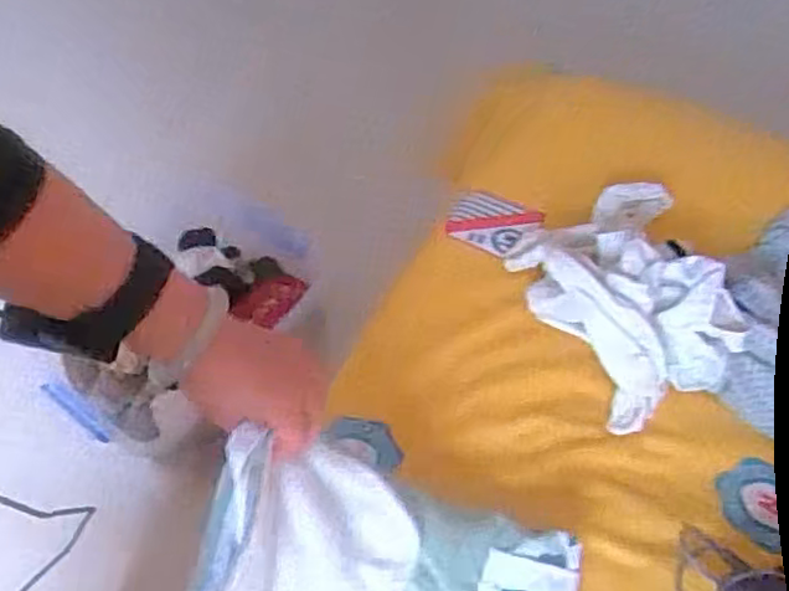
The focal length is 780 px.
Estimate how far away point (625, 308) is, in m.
0.679
